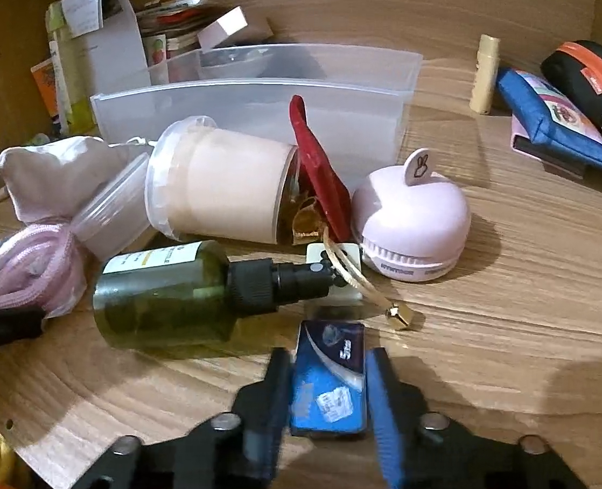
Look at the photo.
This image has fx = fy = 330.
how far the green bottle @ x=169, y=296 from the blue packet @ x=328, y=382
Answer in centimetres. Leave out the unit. 6.5
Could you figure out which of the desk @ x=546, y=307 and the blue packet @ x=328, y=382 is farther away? desk
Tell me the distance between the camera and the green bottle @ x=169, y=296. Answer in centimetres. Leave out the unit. 11.2
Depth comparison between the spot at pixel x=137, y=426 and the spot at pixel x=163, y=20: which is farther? spot at pixel x=163, y=20
